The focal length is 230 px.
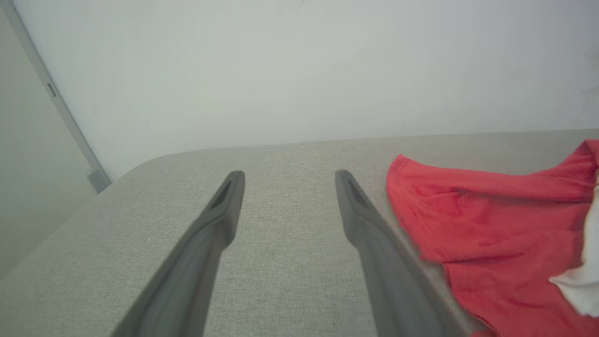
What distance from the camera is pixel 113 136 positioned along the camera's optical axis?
702 mm

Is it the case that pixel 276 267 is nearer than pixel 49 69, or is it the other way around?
pixel 276 267

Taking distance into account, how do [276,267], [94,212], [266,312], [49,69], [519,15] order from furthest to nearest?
[49,69]
[519,15]
[94,212]
[276,267]
[266,312]

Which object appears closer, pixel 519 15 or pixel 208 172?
pixel 208 172

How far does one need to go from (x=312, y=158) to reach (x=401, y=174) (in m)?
0.143

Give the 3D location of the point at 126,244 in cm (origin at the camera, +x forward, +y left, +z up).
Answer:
(26.5, 20.1, -9.9)

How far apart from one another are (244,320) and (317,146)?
309 millimetres

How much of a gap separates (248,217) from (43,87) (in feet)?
2.480

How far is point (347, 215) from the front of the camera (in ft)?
0.284

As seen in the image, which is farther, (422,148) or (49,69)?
(49,69)

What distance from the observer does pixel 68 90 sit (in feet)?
2.074

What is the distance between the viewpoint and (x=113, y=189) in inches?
15.68

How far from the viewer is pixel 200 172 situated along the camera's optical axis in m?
0.397

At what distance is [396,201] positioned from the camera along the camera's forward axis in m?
0.260

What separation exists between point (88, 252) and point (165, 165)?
21.0 centimetres

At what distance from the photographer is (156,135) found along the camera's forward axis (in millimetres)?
689

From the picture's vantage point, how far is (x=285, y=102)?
614mm

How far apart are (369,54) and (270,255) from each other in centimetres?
51.2

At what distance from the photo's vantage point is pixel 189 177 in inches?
15.09

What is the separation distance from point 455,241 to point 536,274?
6.1 centimetres

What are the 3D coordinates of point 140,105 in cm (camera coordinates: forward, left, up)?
(64.4, 44.2, 15.8)

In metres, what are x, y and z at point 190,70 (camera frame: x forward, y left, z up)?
(0.589, 0.274, 0.232)

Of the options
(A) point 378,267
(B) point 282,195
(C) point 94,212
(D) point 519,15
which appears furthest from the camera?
(D) point 519,15
